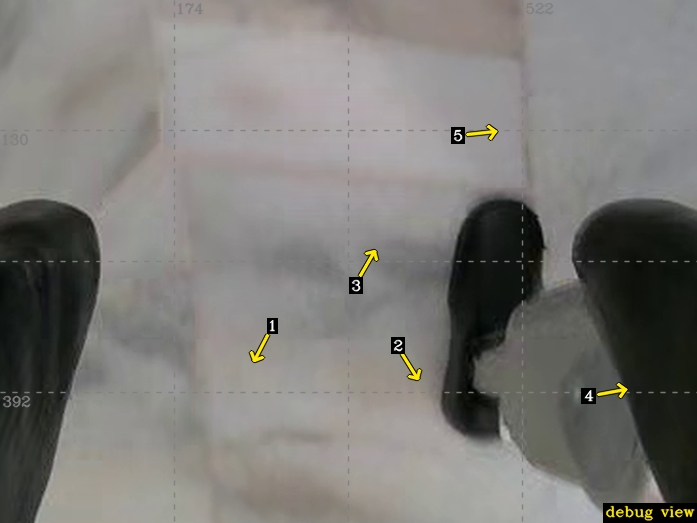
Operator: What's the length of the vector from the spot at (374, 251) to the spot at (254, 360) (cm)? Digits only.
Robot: 13.5
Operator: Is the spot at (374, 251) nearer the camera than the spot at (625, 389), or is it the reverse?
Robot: spot at (625, 389)
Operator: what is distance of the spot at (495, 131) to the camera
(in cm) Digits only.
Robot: 63.9
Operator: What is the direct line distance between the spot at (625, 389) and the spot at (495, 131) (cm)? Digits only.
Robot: 55.8
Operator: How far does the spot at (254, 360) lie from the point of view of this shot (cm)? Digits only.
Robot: 64.6
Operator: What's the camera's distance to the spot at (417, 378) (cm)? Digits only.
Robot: 65.2
